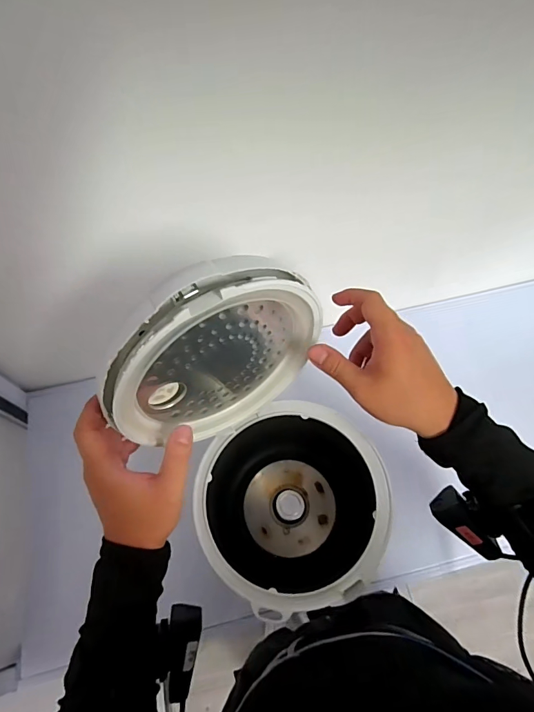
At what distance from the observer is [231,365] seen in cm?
38.7

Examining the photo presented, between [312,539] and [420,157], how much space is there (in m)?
0.751

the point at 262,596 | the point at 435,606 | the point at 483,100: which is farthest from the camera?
the point at 435,606

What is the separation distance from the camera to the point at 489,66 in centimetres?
69.5

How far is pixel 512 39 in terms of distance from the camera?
2.149 ft

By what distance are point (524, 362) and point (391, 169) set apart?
0.490 meters

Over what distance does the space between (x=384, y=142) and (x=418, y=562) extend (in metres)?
0.779

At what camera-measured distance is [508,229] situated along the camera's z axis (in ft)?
2.671

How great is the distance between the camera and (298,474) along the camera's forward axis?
53.7cm

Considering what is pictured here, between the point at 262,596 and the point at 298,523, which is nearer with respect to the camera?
the point at 262,596

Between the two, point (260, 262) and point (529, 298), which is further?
point (529, 298)

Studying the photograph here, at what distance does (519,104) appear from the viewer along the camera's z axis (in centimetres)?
71.3

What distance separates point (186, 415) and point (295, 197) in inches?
23.17

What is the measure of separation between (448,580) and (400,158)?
4.329ft

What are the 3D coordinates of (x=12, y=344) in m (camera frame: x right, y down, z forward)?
(-0.374, -0.018, 0.600)

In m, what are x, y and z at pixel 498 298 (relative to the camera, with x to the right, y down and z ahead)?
(0.491, -0.123, 0.869)

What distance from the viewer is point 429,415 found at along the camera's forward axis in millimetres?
342

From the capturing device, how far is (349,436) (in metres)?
0.452

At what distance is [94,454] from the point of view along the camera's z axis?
348 millimetres

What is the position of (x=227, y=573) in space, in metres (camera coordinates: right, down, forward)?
(-0.039, 0.212, 0.399)

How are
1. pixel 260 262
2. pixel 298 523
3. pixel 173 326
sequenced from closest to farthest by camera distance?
pixel 173 326
pixel 260 262
pixel 298 523

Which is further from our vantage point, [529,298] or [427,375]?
[529,298]
